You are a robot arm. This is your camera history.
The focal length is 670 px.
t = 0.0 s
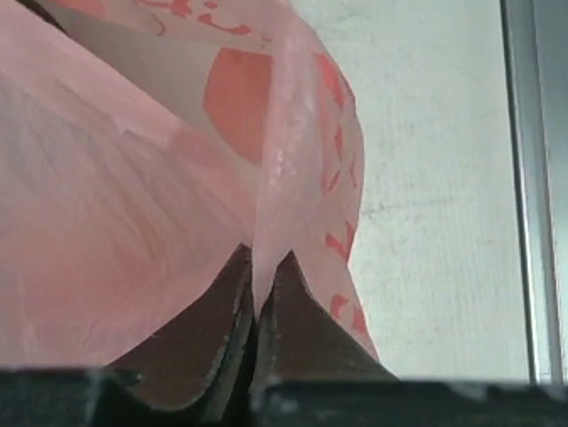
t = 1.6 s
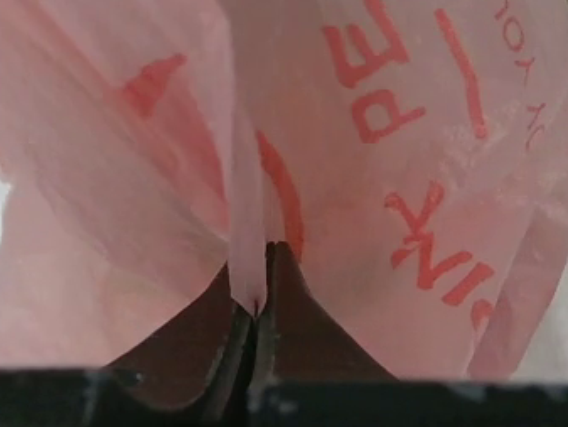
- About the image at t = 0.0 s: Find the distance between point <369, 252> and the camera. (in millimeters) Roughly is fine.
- About 349 millimetres.
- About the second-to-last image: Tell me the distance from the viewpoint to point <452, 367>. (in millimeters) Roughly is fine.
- About 357 millimetres.
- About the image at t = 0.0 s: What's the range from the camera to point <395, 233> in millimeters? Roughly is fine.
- About 353 millimetres.
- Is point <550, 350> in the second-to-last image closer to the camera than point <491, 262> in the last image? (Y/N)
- N.
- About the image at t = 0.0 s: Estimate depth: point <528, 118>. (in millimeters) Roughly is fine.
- About 375 millimetres.
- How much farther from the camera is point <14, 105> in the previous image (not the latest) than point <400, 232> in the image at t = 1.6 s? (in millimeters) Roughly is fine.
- 127 millimetres.
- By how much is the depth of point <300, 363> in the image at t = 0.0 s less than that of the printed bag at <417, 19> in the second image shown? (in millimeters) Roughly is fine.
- 50 millimetres.
